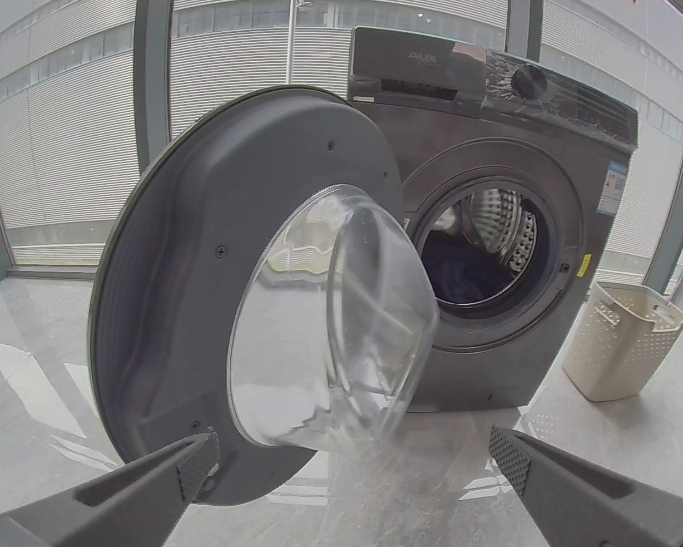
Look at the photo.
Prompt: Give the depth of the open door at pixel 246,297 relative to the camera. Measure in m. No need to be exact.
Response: Roughly 0.19 meters

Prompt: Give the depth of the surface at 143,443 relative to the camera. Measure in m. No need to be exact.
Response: Roughly 0.14 meters

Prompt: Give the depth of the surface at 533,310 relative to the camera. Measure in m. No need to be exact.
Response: Roughly 0.57 meters

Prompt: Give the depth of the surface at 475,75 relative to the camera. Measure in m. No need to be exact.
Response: Roughly 0.37 meters

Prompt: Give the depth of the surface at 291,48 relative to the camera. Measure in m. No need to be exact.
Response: Roughly 0.96 meters

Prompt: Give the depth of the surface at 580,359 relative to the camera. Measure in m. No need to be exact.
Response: Roughly 0.78 meters

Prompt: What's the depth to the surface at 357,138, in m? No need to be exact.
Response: Roughly 0.26 meters

